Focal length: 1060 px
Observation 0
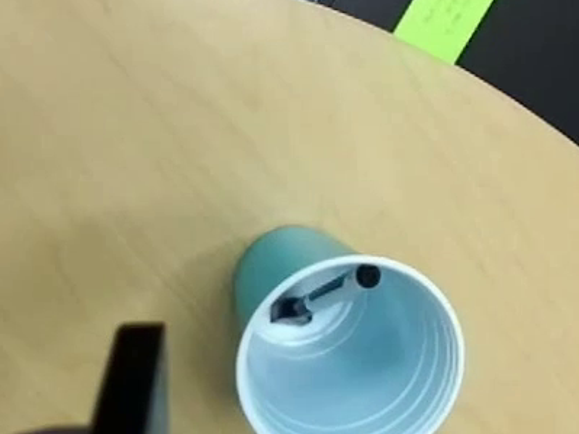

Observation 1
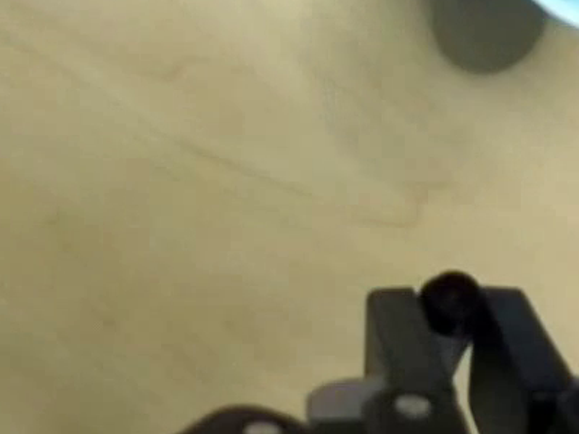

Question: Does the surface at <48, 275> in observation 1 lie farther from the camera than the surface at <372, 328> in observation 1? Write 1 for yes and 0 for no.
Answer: 1

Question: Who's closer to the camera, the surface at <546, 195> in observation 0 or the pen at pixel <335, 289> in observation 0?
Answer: the pen at pixel <335, 289> in observation 0

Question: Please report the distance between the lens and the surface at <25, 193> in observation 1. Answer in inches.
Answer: approx. 15.6in

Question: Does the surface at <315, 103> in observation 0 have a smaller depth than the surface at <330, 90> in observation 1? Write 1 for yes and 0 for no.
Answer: 0

